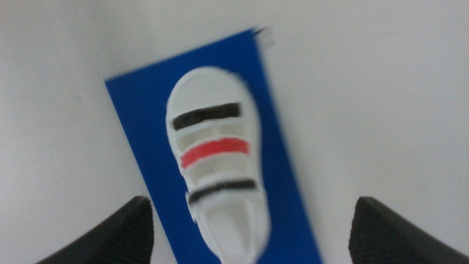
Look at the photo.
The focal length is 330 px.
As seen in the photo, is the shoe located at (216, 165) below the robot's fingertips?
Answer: no
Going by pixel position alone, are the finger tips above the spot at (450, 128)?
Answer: no
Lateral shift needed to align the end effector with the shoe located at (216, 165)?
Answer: 1.6 cm to the left
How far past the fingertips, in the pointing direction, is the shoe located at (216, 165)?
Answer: 7.3 cm
